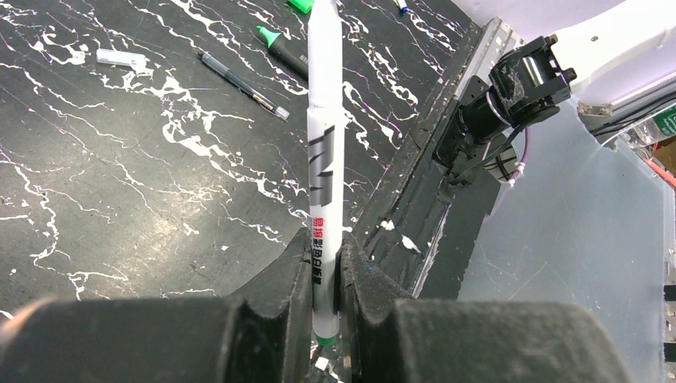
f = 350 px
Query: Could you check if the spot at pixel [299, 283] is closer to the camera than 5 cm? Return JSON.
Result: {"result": false}
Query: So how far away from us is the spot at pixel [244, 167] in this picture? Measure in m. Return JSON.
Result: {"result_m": 0.353}
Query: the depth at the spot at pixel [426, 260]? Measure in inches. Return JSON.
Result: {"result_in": 16.0}
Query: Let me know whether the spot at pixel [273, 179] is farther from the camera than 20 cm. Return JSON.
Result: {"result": true}
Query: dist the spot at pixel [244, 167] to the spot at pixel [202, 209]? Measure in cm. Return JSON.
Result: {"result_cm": 6.1}
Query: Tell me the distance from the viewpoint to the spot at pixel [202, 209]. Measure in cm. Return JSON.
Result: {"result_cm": 32.2}
